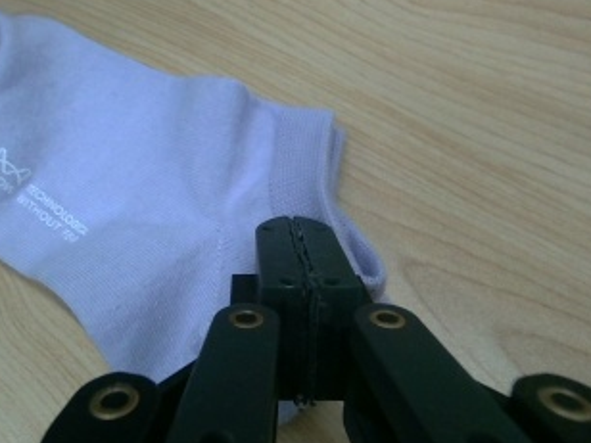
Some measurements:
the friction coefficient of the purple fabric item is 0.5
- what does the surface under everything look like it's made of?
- it looks like light-colored wood or a wood-look laminate.
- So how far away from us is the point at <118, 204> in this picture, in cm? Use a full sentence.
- From the viewpoint of this photo, the point at <118, 204> is 11.4 cm away.
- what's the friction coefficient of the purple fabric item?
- its friction coefficient is 0.5.
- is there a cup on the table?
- no, there isn't
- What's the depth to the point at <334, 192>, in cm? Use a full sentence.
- The point at <334, 192> lies at roughly 11.6 cm from the camera.
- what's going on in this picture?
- a black gripper is positioned over a light purple sock lying on a wood-grain surface.
